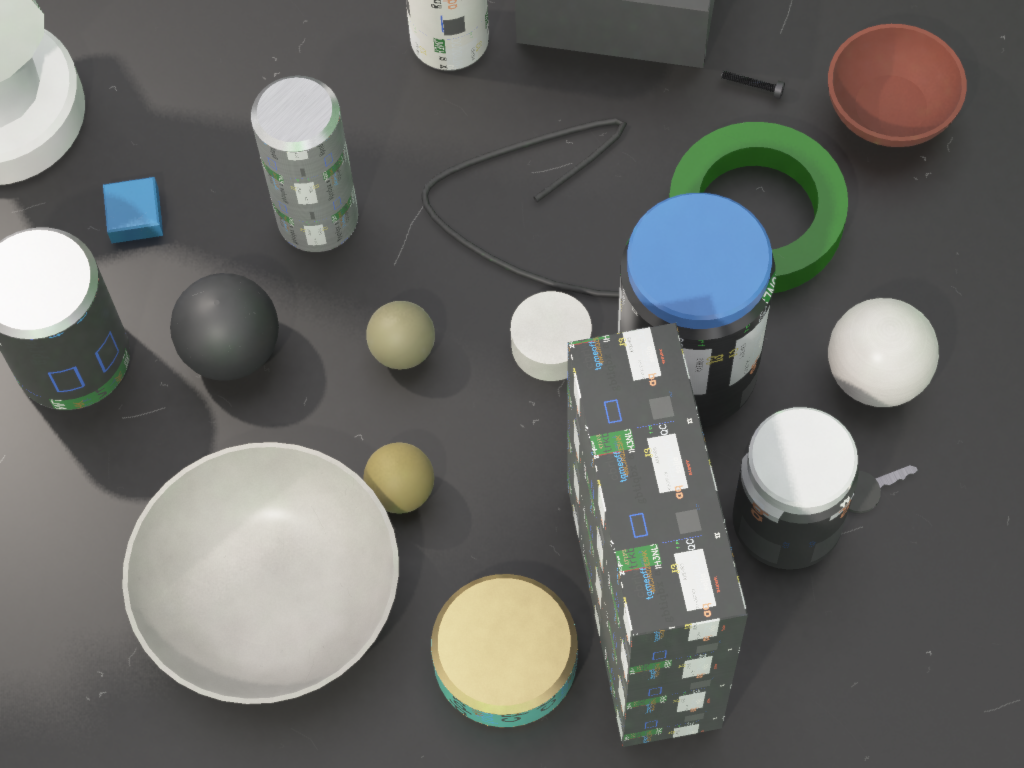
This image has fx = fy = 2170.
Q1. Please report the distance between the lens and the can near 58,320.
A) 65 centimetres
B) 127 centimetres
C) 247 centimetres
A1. B

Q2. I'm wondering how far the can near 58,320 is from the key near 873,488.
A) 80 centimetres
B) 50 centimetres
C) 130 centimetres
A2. B

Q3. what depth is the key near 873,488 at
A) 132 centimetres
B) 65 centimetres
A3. A

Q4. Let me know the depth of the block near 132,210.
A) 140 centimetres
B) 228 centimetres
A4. A

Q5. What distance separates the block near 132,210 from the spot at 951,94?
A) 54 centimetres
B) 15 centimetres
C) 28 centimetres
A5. A

